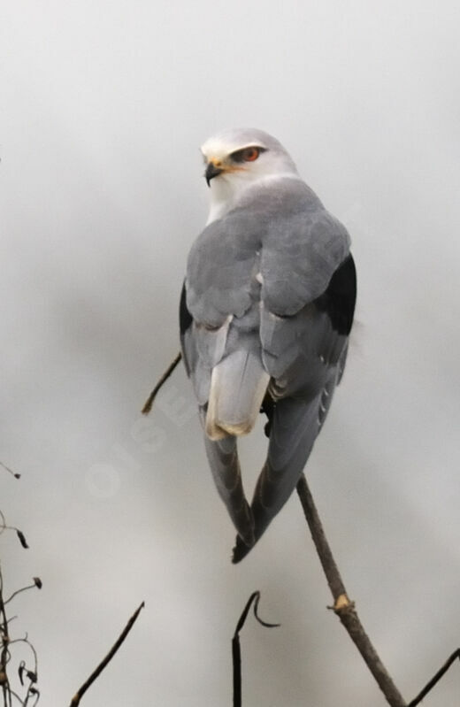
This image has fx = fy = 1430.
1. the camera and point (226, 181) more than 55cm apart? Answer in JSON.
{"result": true}
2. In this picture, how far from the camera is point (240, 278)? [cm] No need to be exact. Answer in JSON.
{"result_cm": 109}
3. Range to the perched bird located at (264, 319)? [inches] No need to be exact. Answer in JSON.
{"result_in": 42}
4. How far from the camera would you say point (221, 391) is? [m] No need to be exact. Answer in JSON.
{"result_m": 1.03}
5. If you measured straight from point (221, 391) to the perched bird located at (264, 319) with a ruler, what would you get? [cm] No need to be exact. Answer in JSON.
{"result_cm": 7}
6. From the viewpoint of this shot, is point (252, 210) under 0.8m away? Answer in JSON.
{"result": false}
